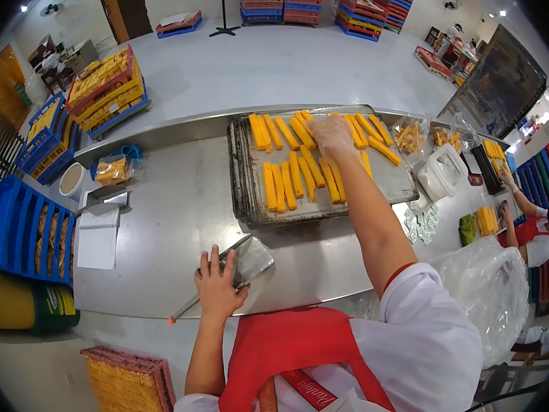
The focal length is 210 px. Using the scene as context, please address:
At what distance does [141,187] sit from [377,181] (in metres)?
0.736

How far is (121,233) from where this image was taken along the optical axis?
55.6 cm

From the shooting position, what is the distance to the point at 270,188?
48.7 cm

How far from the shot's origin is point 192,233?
578 millimetres

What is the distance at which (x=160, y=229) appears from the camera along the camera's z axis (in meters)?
0.572

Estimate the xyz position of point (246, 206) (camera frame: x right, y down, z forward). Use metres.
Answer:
(-0.068, 0.002, 0.501)

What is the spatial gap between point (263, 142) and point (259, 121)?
2.98 inches

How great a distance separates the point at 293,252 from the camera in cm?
59.3

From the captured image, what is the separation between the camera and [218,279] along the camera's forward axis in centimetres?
43.4

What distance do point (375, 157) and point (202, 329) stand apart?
624mm

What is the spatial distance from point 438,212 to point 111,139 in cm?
232.6

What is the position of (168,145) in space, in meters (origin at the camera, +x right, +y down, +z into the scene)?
(-0.382, -0.222, 0.669)

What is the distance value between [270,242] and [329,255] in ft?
0.586

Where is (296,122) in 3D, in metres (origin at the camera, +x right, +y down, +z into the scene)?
(0.062, -0.235, 0.562)

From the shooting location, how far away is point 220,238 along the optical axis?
0.575m

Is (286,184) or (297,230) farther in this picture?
(297,230)

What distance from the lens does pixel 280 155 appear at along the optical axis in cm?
54.6

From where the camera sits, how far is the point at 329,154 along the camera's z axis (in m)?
0.436

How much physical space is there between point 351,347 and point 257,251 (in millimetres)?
378
